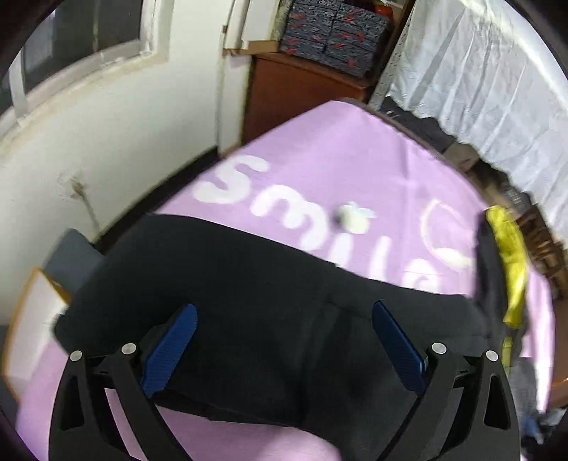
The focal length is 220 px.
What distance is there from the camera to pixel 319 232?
0.552ft

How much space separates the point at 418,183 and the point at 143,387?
0.334 metres

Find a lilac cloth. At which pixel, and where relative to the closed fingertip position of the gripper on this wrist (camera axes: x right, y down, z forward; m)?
(355, 160), offset (0.084, -0.132, 0.109)

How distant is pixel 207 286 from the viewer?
0.111 m

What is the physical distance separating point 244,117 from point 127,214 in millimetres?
862

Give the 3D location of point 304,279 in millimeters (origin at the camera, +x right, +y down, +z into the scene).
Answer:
(11, 22, 125)

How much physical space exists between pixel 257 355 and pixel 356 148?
26.2 centimetres

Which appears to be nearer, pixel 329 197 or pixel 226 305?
pixel 226 305

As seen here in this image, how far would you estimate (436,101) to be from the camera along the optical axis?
1.894 feet

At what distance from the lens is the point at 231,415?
0.087 meters

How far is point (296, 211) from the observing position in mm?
173

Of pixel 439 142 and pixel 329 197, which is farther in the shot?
pixel 439 142

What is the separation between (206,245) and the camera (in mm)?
123

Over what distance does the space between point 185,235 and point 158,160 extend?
0.977 metres

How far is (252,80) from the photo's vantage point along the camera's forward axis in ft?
3.107

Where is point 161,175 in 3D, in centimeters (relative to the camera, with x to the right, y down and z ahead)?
(-61.6, -33.2, 93.4)

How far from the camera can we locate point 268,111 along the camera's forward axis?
1.060 m

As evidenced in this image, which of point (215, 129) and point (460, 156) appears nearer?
point (460, 156)
